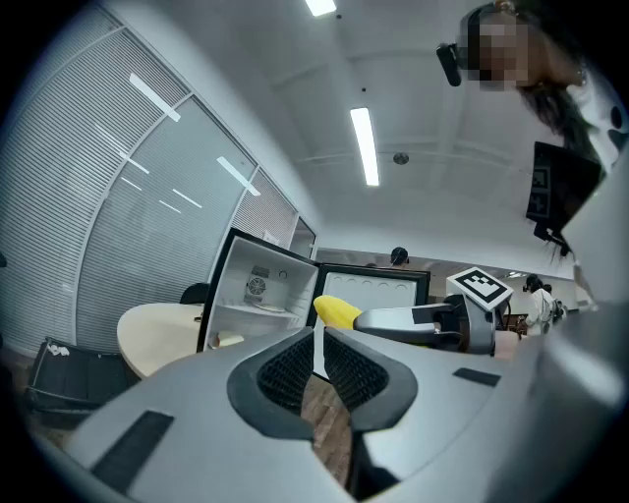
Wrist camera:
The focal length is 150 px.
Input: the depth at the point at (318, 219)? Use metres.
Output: approx. 3.262 m
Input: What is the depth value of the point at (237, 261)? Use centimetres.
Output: approx. 62.8 cm
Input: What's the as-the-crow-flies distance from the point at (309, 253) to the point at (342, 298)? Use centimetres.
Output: approx. 273.8 cm
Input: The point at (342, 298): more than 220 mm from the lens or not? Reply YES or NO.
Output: YES
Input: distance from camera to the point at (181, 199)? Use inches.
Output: approx. 37.4 in
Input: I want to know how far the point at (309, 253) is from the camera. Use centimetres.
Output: approx. 326.0 cm
